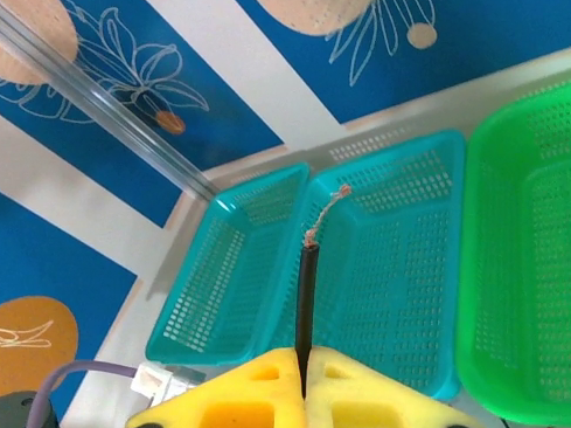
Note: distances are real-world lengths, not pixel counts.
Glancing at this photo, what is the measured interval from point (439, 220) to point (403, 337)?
0.579ft

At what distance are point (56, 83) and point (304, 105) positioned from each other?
1.490ft

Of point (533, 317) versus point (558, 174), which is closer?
point (533, 317)

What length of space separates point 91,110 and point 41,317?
1.240 ft

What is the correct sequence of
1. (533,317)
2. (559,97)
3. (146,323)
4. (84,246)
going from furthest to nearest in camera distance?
(146,323)
(84,246)
(559,97)
(533,317)

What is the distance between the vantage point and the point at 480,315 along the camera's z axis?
1.466 feet

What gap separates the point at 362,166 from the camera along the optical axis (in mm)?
679

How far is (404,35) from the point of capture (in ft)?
1.845

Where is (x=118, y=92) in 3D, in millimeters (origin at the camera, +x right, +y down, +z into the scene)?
(-307, -223, 849)

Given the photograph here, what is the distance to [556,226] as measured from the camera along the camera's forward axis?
0.526m

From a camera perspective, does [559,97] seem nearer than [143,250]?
Yes

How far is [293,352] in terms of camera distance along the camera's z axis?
88 mm

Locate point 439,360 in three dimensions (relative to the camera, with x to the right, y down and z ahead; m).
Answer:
(0.142, 0.134, 0.417)

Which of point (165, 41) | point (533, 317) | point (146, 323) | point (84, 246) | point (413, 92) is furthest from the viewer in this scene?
point (146, 323)

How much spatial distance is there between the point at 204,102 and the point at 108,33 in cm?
18.3

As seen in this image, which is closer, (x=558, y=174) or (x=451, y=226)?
(x=451, y=226)

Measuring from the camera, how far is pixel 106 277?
0.849m

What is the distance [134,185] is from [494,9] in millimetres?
695

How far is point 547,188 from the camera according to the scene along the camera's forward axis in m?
0.562

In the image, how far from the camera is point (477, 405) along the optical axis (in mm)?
475

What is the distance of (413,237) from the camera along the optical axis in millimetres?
658

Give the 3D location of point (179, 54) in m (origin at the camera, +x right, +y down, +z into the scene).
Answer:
(-0.166, -0.249, 0.718)

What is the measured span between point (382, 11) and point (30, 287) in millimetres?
679
